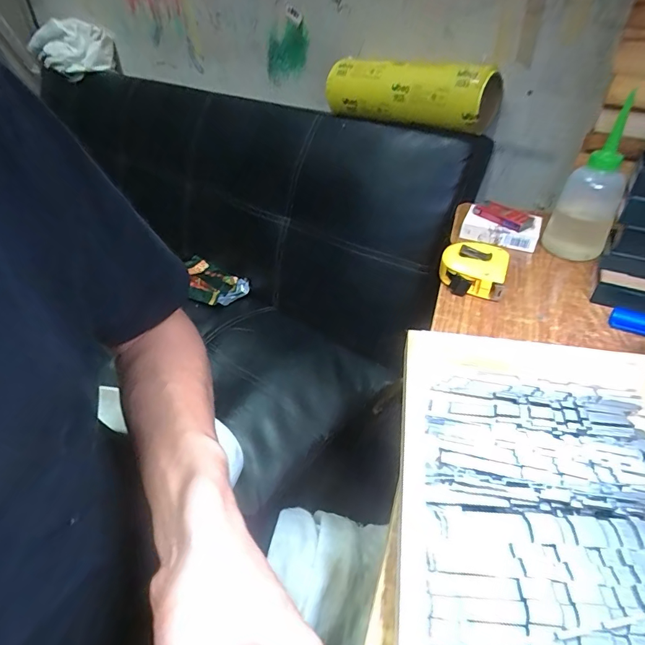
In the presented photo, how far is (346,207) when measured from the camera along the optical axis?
2.957 ft

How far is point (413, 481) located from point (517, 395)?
0.120 meters

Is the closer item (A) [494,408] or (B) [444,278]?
(A) [494,408]

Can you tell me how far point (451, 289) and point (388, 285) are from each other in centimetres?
43.7

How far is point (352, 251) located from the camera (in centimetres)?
85.0

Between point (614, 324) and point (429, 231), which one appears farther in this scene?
point (429, 231)

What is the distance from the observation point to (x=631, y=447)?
28.0 cm

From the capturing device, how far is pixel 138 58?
1.448m

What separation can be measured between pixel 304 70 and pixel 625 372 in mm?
998

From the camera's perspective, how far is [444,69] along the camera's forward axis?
69.4cm

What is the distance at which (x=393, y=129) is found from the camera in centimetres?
78.7

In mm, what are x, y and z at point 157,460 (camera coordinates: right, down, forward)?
(-109, 91, 273)

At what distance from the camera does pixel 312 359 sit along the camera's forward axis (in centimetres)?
85.4

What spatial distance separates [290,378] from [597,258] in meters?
0.549

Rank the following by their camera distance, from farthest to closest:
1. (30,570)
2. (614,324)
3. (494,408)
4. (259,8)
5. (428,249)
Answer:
1. (259,8)
2. (428,249)
3. (614,324)
4. (494,408)
5. (30,570)

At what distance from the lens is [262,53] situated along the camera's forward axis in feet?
3.497

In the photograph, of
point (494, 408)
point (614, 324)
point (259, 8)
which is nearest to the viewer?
point (494, 408)

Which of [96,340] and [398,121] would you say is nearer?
[96,340]

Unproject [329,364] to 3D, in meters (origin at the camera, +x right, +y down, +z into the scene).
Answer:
(0.015, 0.086, 0.846)

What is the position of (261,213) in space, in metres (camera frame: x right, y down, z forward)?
(-0.152, -0.271, 1.029)

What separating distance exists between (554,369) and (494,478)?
126 millimetres

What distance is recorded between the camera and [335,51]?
913 mm

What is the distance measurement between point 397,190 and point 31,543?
76.4 centimetres
